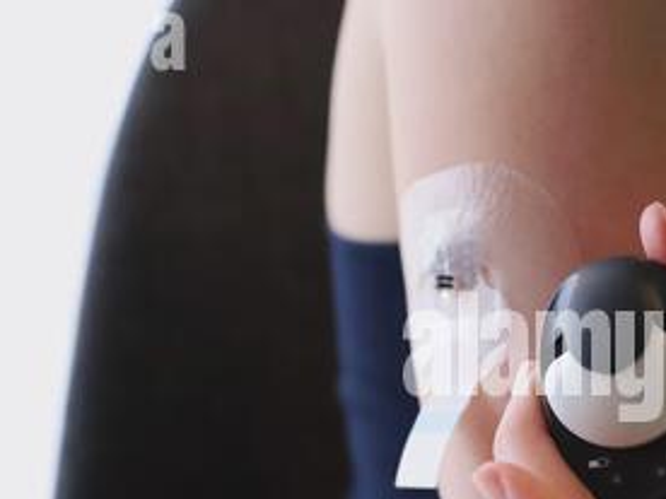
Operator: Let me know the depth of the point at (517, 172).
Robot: about 47.0 cm
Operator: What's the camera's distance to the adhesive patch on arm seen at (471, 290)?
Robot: about 48.5 cm
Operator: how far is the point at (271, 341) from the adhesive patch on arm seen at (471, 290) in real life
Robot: about 21.7 cm
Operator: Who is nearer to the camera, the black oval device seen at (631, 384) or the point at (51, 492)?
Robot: the black oval device seen at (631, 384)
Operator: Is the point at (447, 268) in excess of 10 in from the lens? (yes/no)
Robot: yes
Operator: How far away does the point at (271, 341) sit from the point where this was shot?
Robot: about 68.1 cm
